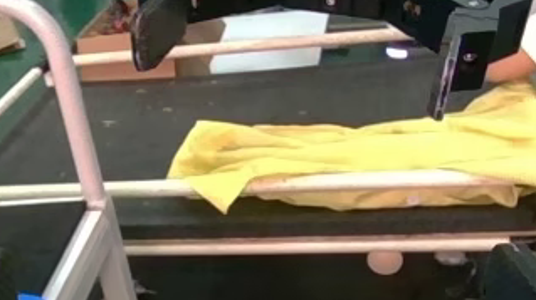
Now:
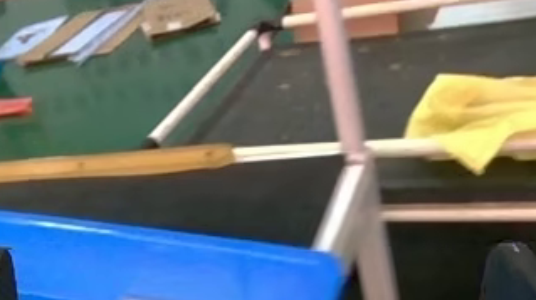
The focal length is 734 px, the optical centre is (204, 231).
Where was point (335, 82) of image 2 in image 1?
[74, 139]
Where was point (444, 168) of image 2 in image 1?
[200, 207]
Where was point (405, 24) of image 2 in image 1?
[182, 69]
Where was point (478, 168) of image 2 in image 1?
[223, 208]
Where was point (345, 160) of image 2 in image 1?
[86, 206]
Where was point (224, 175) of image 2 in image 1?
out of view
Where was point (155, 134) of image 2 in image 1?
out of view
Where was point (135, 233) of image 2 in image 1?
out of view
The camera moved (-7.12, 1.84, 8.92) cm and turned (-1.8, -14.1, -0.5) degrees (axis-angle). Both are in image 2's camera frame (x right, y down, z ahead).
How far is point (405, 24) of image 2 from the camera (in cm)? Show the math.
Same point in image 1: (182, 69)
Lens distortion: small
Corrected for the turn = (182, 69) rotated by (1.8, 14.1, 0.5) degrees = (367, 41)
Parallax in x = 367 − 405 = -38 px
Pixels from centre = 367 − 204 = 163 px
Depth = (focal length × move right − pixels from centre × move ahead) / parallax = (734 × (-7.12) − 163 × 8.92) / (-38) = (-5226.08 − 1453.96) / (-38) = -6680.04 / (-38) = 175.8 cm
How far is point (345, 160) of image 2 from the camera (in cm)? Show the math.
Same point in image 1: (86, 206)
Lens distortion: small
Corrected for the turn = (86, 206) rotated by (1.8, 14.1, 0.5) degrees = (268, 183)
Parallax in x = 268 − 345 = -77 px
Pixels from centre = 268 − 204 = 64 px
Depth = (focal length × move right − pixels from centre × move ahead) / parallax = (734 × (-7.12) − 64 × 8.92) / (-77) = (-5226.08 − 570.88) / (-77) = -5796.96 / (-77) = 75.3 cm
